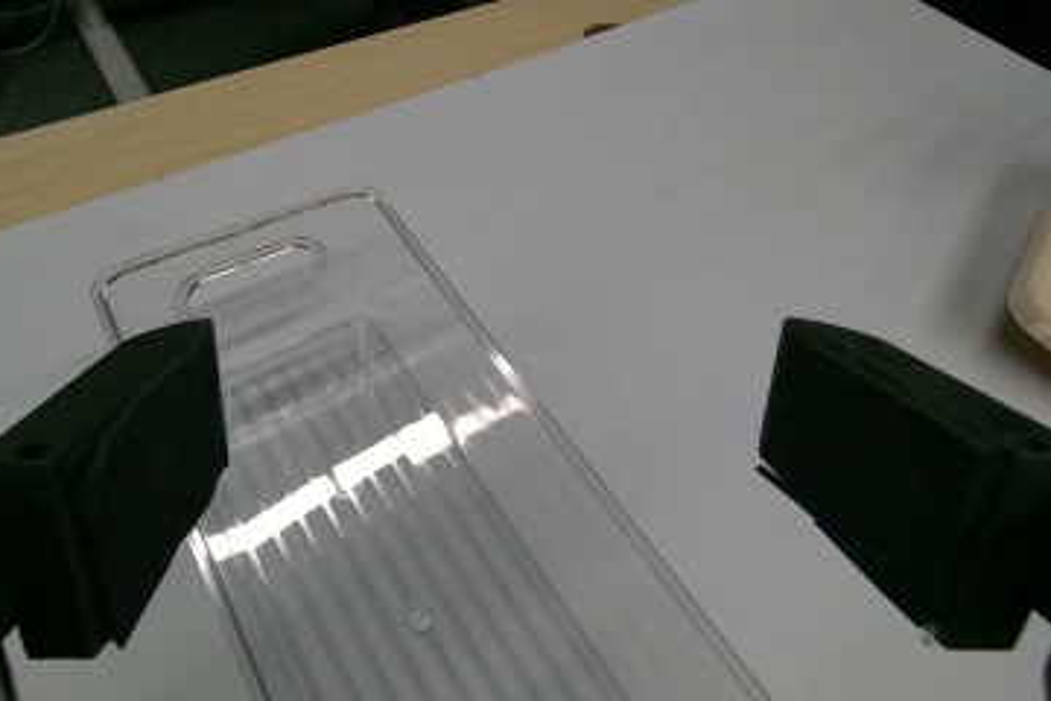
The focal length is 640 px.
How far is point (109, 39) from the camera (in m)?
1.378
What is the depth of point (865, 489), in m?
0.078
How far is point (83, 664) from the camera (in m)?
0.200
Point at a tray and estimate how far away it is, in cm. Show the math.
Location: (430, 565)
Edges: (234, 641), (539, 405)
Apparent size = √((539 - 234)² + (641 - 405)²) = 386 px
Real size ≈ 14.4 cm
Depth = focal length · real size / apparent size = 640 · 14.4 / 386 = 23.9 cm
